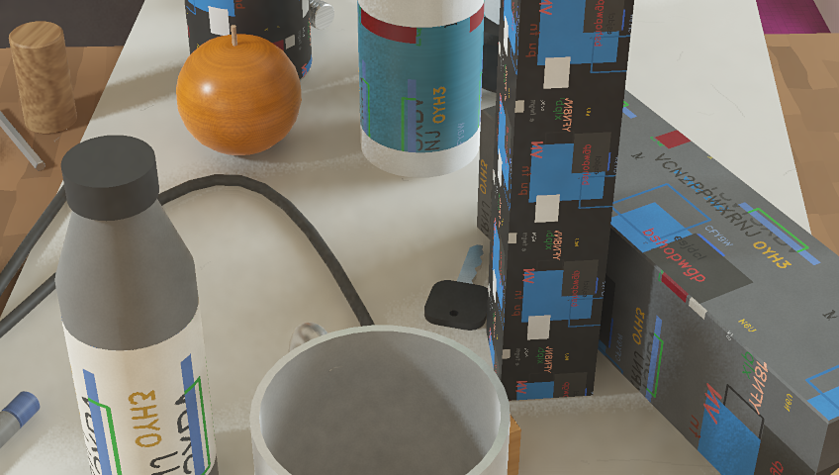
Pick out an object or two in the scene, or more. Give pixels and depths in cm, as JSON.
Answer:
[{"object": "key", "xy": [460, 297], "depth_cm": 64.4}, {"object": "cylinder", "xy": [43, 76], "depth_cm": 73.5}]

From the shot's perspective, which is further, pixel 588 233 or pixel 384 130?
pixel 384 130

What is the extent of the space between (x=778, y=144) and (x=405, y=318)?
0.770ft

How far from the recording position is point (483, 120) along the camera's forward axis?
651 millimetres

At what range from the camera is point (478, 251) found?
67.1 centimetres

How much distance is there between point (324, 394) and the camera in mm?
504

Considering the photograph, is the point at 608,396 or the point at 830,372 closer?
the point at 830,372

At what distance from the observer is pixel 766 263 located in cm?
56.2

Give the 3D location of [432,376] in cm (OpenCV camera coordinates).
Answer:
(0.5, 4.8, 50.1)

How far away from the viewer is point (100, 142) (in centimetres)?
47.7

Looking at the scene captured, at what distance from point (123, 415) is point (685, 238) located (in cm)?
22.7

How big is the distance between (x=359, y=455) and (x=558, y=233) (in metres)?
0.111

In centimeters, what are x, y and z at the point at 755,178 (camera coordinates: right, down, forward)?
(16.7, -2.9, 72.4)

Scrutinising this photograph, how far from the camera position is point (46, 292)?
2.117ft

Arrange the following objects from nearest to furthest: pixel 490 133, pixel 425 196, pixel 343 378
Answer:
pixel 343 378
pixel 490 133
pixel 425 196

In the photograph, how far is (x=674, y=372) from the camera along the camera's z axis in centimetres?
57.2

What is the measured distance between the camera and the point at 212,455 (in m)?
0.544

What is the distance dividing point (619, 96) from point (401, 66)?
19.4cm
